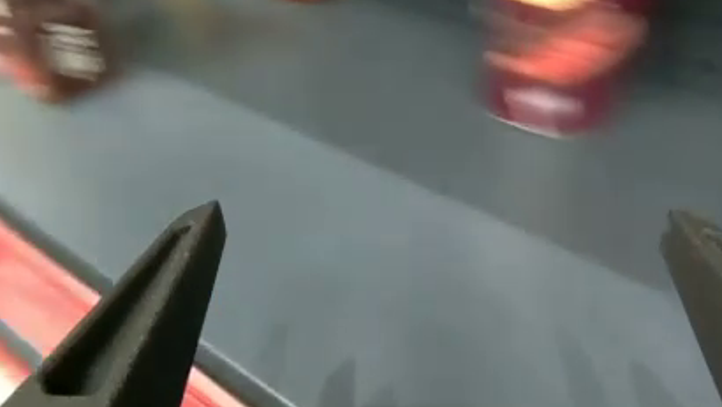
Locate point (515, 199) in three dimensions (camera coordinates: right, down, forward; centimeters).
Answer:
(6.8, -0.2, 25.1)

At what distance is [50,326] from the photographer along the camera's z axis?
242 mm

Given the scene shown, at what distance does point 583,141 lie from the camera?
27.8cm

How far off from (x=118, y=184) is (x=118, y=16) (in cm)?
17.4

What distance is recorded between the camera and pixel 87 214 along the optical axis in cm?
26.0

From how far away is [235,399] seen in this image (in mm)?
194

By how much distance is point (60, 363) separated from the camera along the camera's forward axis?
8.3cm

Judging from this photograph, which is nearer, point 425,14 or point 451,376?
point 451,376

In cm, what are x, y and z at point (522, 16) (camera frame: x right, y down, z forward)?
(7.9, -9.1, 28.2)

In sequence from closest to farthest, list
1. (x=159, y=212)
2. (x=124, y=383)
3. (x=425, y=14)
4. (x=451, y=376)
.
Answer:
(x=124, y=383), (x=451, y=376), (x=159, y=212), (x=425, y=14)

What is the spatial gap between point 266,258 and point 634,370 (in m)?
0.143

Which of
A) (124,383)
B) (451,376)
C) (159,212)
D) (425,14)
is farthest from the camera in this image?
(425,14)

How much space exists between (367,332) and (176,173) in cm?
12.8

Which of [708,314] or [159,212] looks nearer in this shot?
[708,314]

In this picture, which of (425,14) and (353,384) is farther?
(425,14)

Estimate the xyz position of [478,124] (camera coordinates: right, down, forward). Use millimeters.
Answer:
(60, -40, 294)

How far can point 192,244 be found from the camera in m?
0.110

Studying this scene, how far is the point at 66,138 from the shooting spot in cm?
30.1

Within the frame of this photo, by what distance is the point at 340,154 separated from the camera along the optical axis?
28.1 cm

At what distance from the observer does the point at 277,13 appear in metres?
0.385

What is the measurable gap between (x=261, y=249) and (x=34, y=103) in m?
0.178

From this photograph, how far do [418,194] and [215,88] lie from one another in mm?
136

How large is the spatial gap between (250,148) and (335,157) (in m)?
0.042
